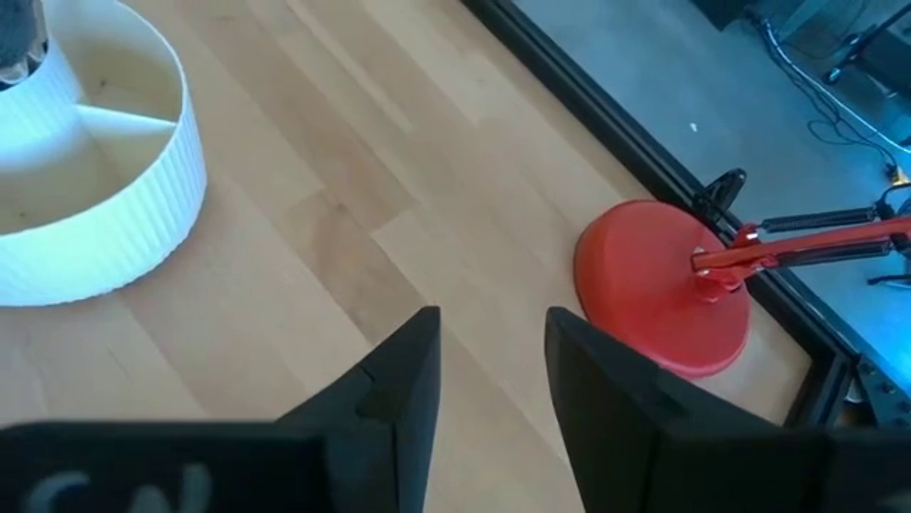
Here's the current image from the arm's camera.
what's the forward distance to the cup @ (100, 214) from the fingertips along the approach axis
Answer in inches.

4 in

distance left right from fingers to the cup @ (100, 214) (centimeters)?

16 cm to the left

